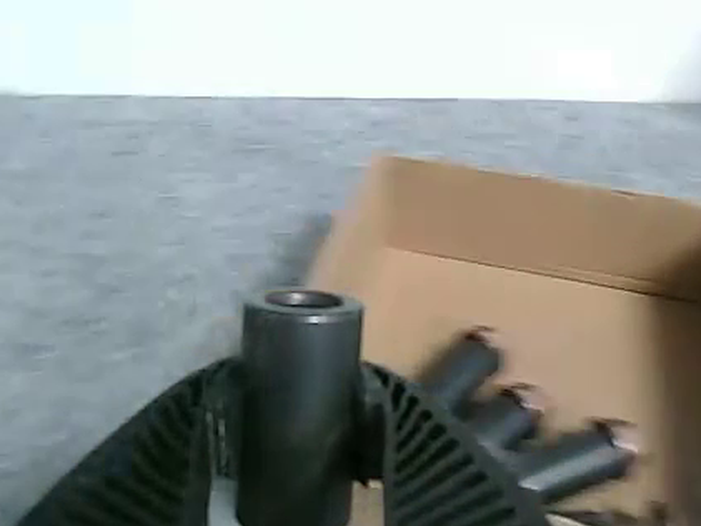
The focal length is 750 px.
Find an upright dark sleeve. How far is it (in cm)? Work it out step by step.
Position in the image: (300, 418)
Opposite edges: (242, 414), (358, 417)
Size in pixels = √((358 − 242)² + (417 − 414)²) = 116 px
Real size ≈ 1.9 cm
Depth = focal length × real size ÷ size in pixels = 750 × 1.9 ÷ 116 = 12.3 cm
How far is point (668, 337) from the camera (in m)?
0.297
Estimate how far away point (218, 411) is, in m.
0.114
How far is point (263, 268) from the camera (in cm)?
32.7
